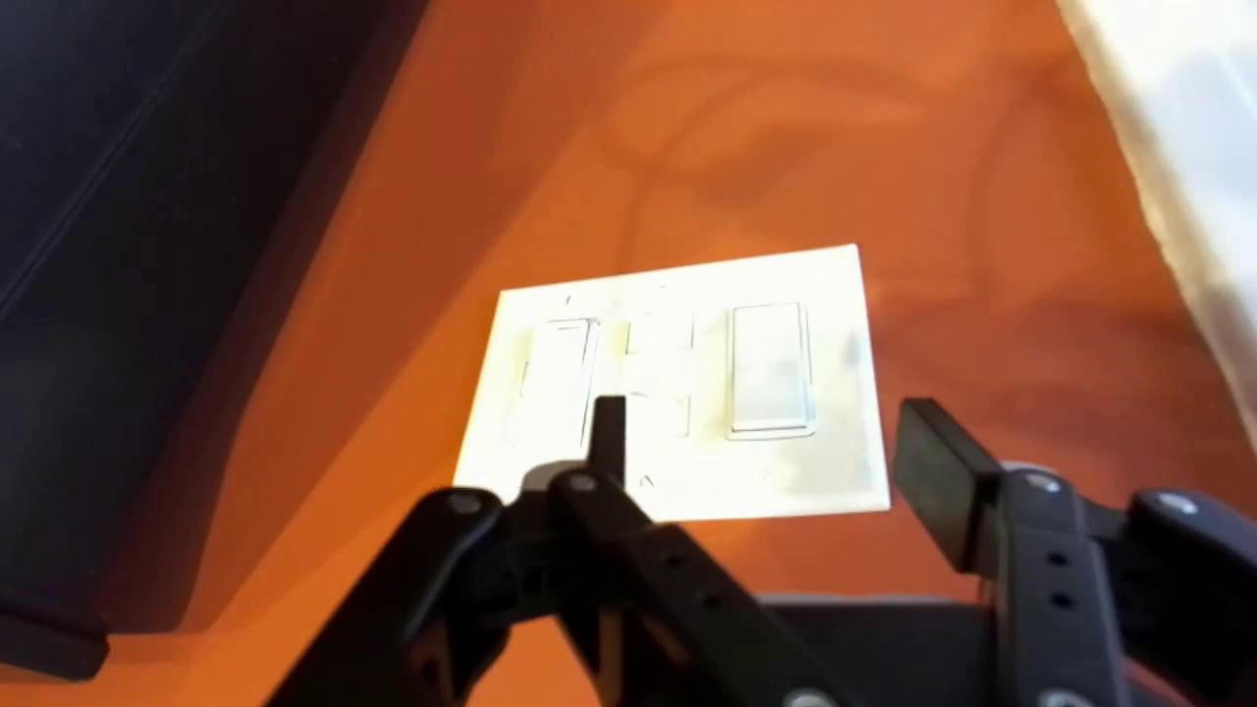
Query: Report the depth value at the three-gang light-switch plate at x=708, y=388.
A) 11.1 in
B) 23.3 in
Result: A
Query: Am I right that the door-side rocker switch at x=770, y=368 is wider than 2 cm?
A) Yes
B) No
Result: A
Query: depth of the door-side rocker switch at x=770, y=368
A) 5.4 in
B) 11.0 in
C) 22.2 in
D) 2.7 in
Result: B
